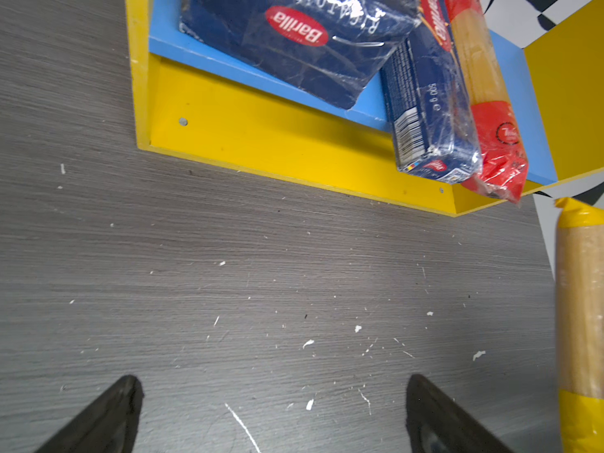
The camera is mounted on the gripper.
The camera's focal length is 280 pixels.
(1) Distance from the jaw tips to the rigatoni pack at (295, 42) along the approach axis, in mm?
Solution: Close to 140 mm.
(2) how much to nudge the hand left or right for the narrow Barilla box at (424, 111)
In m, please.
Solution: Just about 0.13 m right.
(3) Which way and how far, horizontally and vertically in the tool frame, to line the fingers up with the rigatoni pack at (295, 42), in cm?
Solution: In the gripper's frame, pointing the fingers straight at the rigatoni pack at (295, 42) calls for a shift of 2 cm right and 11 cm up.
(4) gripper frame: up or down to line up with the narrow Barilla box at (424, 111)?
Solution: In the gripper's own frame, the vertical direction toward the narrow Barilla box at (424, 111) is up.
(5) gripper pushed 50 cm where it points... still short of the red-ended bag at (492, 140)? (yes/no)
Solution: No
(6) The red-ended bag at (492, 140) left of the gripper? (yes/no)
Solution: No
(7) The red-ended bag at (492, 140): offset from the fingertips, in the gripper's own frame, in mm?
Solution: The TCP reaches the red-ended bag at (492, 140) after a tool-frame translation of 202 mm right, 48 mm up and 191 mm forward.
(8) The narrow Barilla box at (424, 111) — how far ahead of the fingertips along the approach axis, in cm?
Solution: Still 17 cm.
